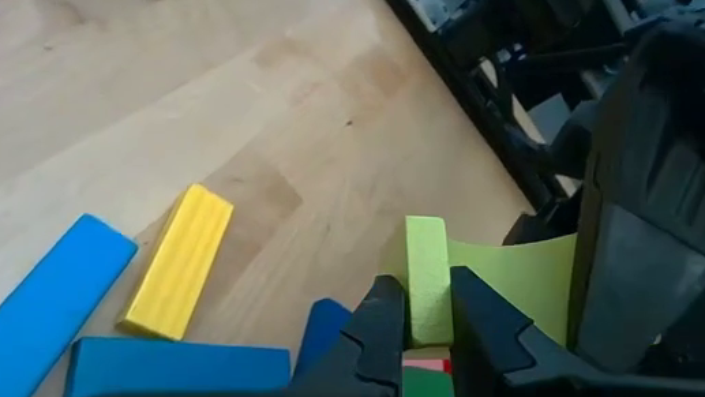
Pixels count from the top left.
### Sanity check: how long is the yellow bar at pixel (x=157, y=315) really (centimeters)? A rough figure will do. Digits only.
7

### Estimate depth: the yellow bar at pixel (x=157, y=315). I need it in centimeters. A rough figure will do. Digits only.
18

